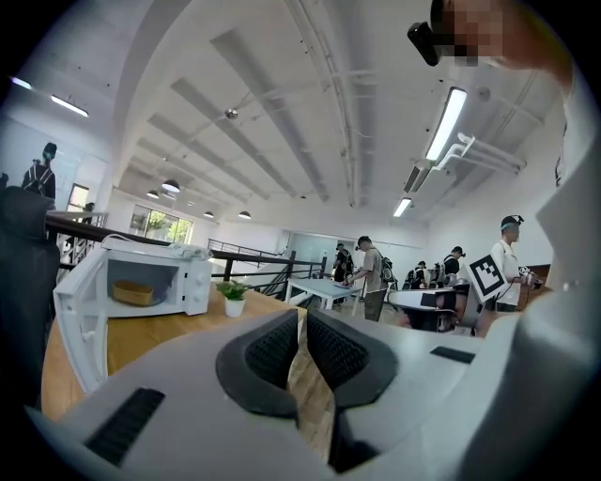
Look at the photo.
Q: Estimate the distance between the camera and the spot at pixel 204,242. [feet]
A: 17.6
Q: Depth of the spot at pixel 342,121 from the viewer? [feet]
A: 6.3
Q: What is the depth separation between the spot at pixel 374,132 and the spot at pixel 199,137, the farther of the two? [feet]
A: 2.2
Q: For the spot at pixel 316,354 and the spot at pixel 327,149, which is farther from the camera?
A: spot at pixel 327,149
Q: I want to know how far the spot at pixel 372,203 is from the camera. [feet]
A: 16.2
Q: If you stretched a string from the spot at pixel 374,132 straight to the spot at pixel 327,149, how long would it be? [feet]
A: 3.9
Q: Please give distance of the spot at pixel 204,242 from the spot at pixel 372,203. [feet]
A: 22.9
